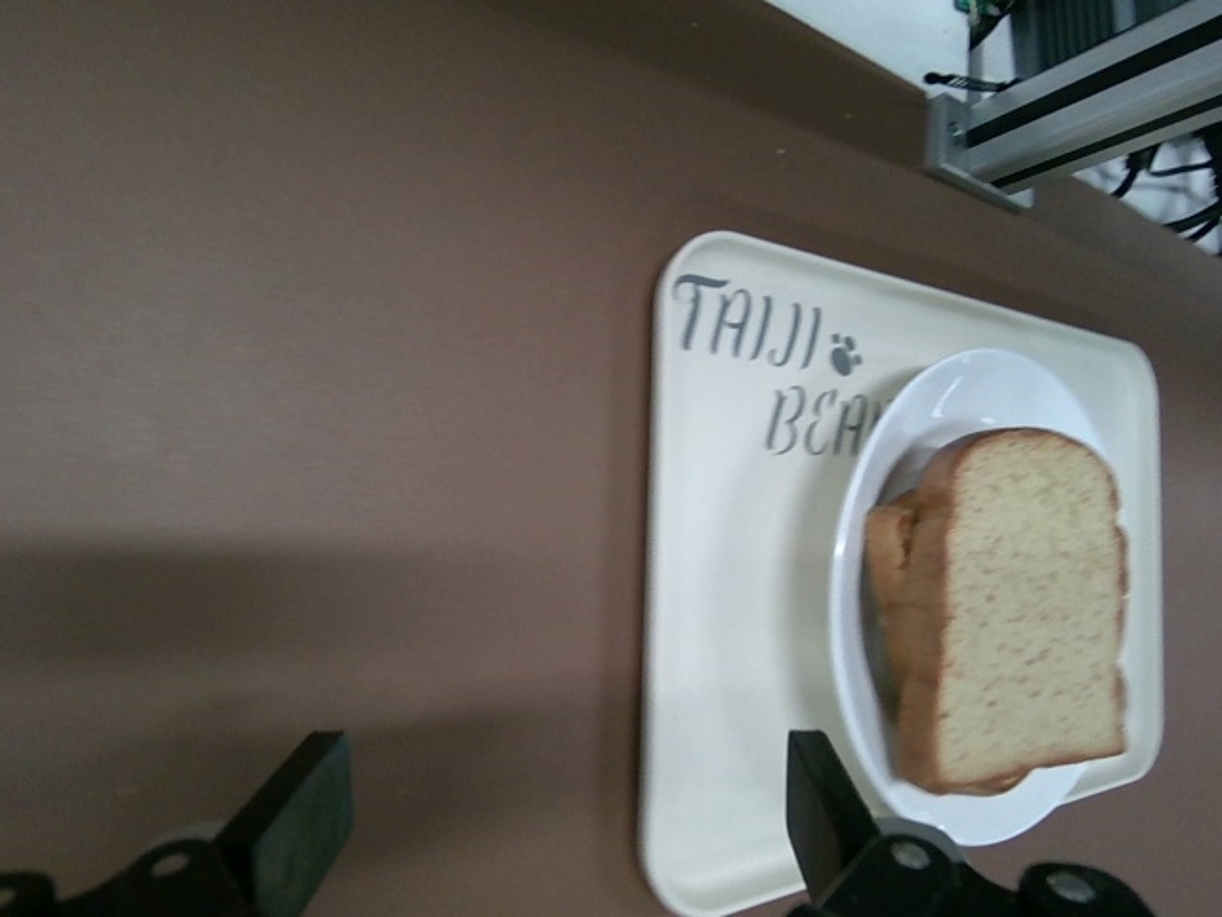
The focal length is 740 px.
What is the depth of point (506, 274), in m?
0.256
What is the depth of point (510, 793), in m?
0.250
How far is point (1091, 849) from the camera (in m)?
0.431
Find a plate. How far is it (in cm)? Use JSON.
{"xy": [982, 390], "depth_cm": 34.9}
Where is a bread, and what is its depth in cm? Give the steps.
Position in the image: (995, 562)
Opposite edges: (980, 434), (1026, 773)
Size in the image = sqrt((1026 - 980)**2 + (773 - 434)**2) = 342 px
Physical size ~ 14.0 cm
Distance from the camera = focal length * physical size / size in the image = 740 * 14.0 / 342 = 30.3 cm
